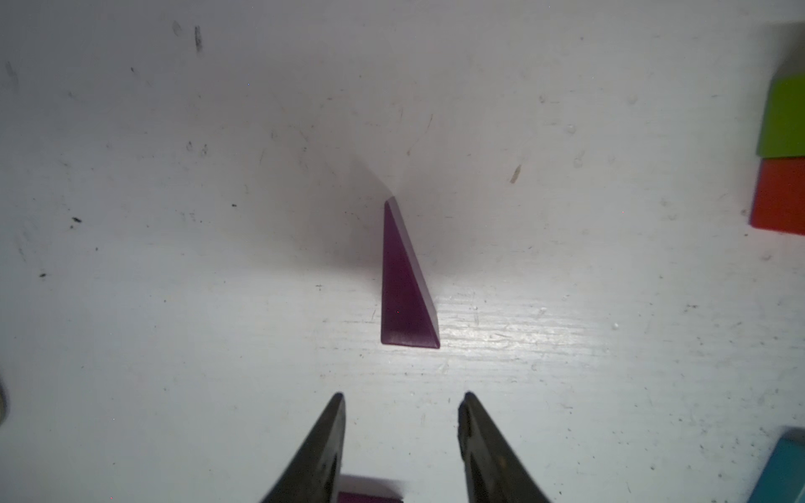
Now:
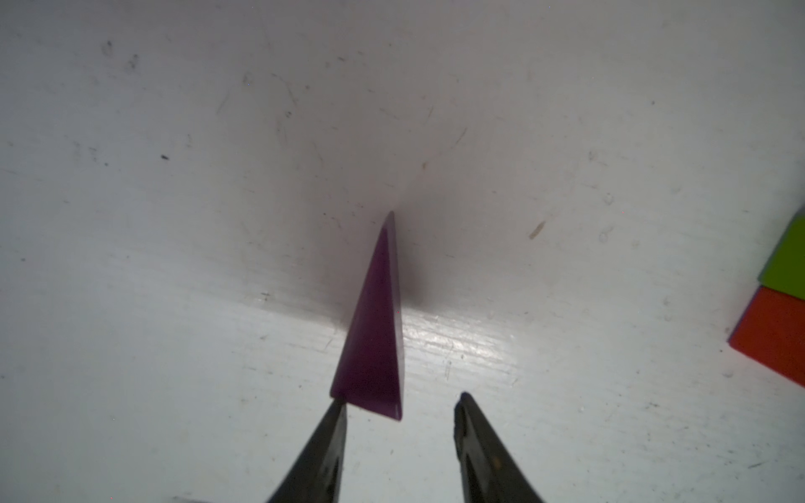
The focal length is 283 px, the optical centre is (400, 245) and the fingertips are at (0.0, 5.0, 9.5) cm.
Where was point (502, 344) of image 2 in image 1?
[517, 281]
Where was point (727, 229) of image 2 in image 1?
[701, 118]
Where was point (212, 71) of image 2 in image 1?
[252, 138]
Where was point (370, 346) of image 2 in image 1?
[399, 293]
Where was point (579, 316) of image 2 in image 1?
[580, 238]
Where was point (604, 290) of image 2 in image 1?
[596, 208]
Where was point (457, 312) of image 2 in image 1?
[469, 263]
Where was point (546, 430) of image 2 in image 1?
[586, 354]
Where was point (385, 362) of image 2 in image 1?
[414, 304]
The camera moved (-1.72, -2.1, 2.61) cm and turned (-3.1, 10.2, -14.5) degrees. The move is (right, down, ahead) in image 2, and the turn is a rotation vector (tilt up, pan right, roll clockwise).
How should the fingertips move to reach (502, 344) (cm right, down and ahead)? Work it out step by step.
In image 1: (517, 281)
Lens distortion: small
Without the rotation = (517, 281) rotated by (3.1, -10.2, 14.5) degrees = (451, 285)
Shift in y = 285 - 344 = -59 px
Pixels from centre = 285 - 245 = 40 px
Depth = (focal length * move down - pixels from centre * move ahead) / shift = (283 * (-2.1) - 40 * 2.61) / (-59) = (-594.3 - 104.4) / (-59) = -698.7 / (-59) = 11.8 cm
Right of the camera ≈ 4.3 cm
Down from the camera ≈ 3.9 cm
Offset = (right, down, depth) - fingertips = (4.3, 3.9, 11.8) - (0.0, 5.0, 9.5) = (4.3, -1.1, 2.3) cm
Would the fingertips close on that exact spot? no
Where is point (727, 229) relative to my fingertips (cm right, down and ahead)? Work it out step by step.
In image 1: (701, 118)
Lens distortion: small
Without the rotation = (701, 118) rotated by (3.1, -10.2, 14.5) degrees = (633, 184)
Shift in x = 633 - 727 = -94 px
Pixels from centre = 633 - 400 = 233 px
Depth = (focal length * move right - pixels from centre * move ahead) / shift = (283 * (-1.72) - 233 * 2.61) / (-94) = (-486.76 - 608.13) / (-94) = -1094.89 / (-94) = 11.6 cm
Right of the camera = (x - centre x) * depth / focal length = (727 - 400) * 11.6 / 283 = 13.4 cm
Down from the camera = (y - centre y) * depth / focal length = (229 - 245) * 11.6 / 283 = -0.7 cm
Offset = (right, down, depth) - fingertips = (13.4, -0.7, 11.6) - (0.0, 5.0, 9.5) = (13.4, -5.7, 2.1) cm
Would the fingertips close on that exact spot? no
